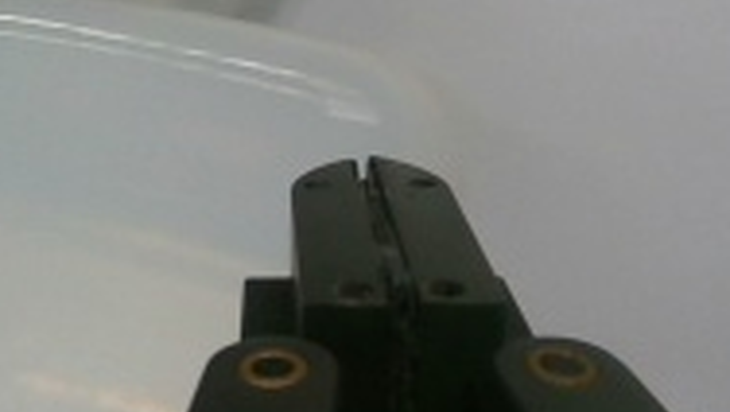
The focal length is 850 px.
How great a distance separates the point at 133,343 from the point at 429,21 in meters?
0.130

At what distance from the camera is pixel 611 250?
212 millimetres

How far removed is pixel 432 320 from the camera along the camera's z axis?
0.079 metres

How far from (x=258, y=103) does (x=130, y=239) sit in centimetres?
5.4

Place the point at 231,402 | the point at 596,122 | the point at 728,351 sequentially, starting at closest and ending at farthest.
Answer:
the point at 231,402 → the point at 728,351 → the point at 596,122

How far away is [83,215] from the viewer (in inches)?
8.52

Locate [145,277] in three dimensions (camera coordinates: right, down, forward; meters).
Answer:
(-0.055, 0.018, 0.206)

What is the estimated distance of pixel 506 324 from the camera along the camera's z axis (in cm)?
8.0

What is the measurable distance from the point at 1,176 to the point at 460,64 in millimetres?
133

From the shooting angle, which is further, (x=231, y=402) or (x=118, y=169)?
(x=118, y=169)

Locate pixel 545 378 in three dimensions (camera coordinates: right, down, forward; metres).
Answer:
(0.015, 0.014, 0.071)

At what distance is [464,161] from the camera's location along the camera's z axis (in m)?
0.227

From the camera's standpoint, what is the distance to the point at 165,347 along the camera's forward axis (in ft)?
0.641

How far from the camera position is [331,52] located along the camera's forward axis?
0.806ft

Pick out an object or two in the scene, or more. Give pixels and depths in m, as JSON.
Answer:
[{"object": "container", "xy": [29, 281], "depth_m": 0.206}]

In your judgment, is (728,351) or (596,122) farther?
(596,122)

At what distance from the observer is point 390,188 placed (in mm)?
108

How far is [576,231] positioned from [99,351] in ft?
0.394
